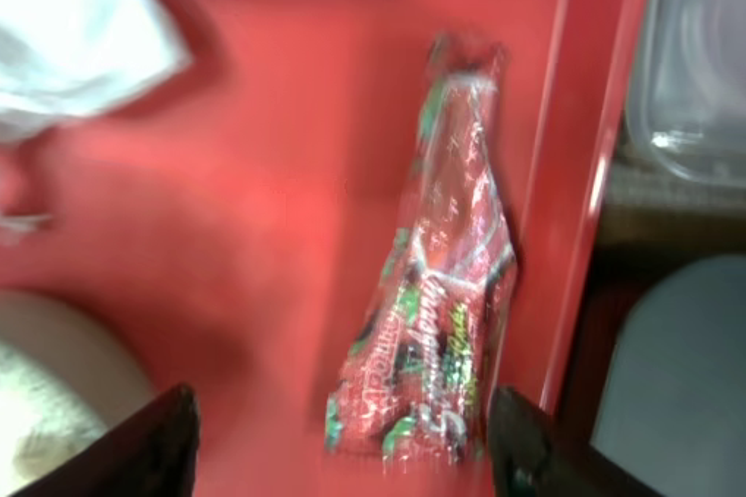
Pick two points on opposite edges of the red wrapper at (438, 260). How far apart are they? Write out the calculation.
Physical size: about 13.3 cm
Endpoints: (396, 457), (484, 46)
Size in pixels = sqrt((484 - 396)^2 + (457 - 46)^2) = 420 px
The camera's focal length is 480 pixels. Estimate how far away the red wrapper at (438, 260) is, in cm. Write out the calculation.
Depth = focal length * physical size / size in pixels = 480 * 13.3 / 420 = 15.2 cm
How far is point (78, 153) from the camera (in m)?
0.146
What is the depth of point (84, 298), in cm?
15.7
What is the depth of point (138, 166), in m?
0.147
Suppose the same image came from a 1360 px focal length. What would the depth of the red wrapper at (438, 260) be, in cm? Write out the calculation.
Depth = focal length * physical size / size in pixels = 1360 * 13.3 / 420 = 43.1 cm
